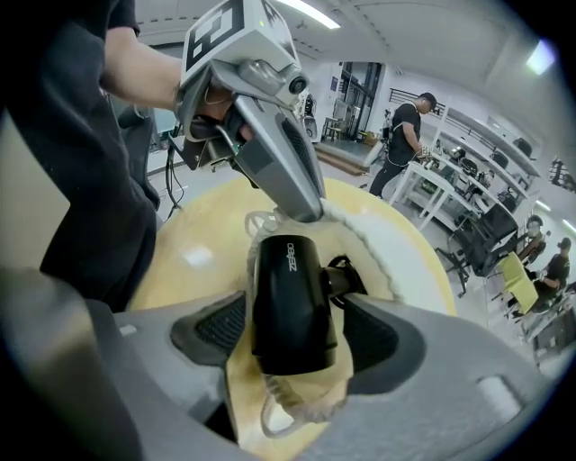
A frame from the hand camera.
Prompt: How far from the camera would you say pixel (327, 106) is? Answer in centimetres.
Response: 352.4 cm

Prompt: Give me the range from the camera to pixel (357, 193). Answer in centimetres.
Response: 40.3 cm

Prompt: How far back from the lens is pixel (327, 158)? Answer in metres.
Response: 3.127 m

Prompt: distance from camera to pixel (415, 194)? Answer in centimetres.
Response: 204.5 cm

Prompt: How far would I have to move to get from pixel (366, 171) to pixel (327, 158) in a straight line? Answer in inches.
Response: 40.1 in

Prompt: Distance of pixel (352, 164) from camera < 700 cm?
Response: yes

